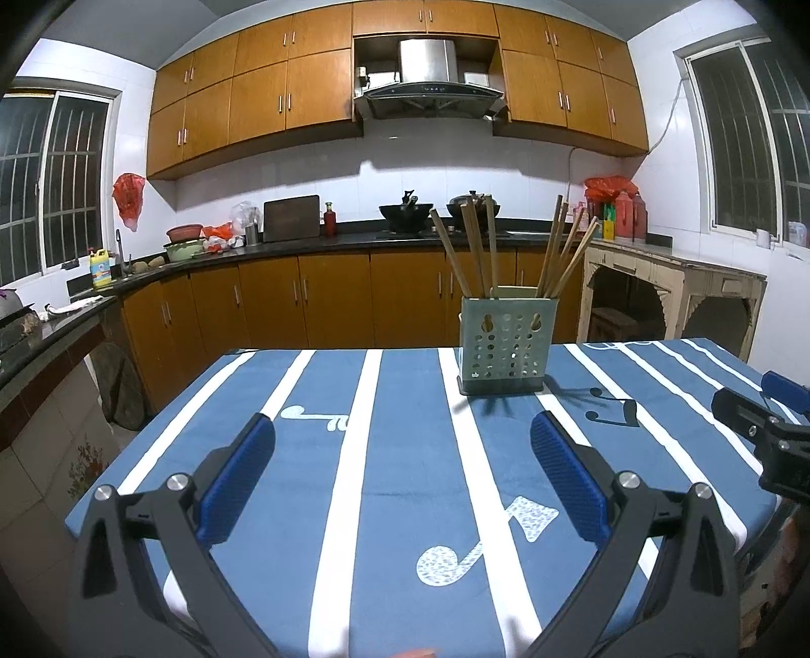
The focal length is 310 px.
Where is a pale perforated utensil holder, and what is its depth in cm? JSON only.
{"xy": [507, 332], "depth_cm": 39.6}
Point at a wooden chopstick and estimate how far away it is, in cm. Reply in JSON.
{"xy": [434, 215], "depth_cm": 32.9}
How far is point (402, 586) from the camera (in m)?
0.173
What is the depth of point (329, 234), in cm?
195.9
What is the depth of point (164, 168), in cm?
148.4
